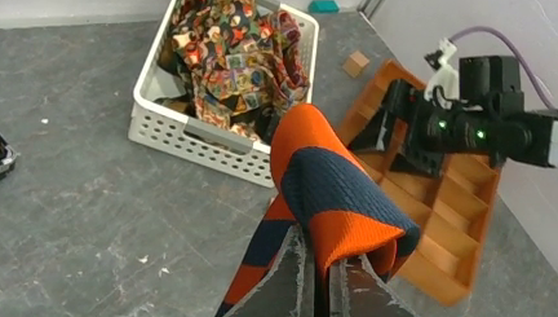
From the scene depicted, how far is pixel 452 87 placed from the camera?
0.740m

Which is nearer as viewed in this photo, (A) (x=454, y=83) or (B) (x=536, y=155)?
(B) (x=536, y=155)

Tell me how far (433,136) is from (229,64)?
0.279m

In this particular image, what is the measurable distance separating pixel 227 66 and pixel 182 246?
9.49 inches

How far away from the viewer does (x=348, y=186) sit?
0.421 feet

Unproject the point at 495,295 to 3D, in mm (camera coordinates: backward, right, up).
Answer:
(-778, 312, -198)

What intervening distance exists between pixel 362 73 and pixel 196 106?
38.2 cm

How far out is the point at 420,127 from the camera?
706 millimetres

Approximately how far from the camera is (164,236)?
0.636 m

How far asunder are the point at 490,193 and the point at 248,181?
38.0cm

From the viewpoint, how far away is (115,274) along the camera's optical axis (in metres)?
0.589

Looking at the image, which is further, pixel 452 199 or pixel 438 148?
pixel 452 199

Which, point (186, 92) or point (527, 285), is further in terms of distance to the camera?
point (527, 285)

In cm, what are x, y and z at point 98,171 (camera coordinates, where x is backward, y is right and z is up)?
(-65.4, -20.2, -1.5)

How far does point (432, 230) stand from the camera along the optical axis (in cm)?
77.0

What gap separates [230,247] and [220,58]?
24.3cm

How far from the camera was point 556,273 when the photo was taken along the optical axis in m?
0.860

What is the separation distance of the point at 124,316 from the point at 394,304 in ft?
1.726

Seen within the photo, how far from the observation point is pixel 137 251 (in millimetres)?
612

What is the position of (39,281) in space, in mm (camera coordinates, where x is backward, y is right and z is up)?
(-557, -229, -118)

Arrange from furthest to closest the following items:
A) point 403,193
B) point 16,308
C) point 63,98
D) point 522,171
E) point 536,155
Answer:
point 522,171, point 403,193, point 63,98, point 536,155, point 16,308

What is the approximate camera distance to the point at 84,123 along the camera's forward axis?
2.240 feet

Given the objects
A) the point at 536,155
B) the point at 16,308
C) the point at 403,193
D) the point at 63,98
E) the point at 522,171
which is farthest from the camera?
the point at 522,171
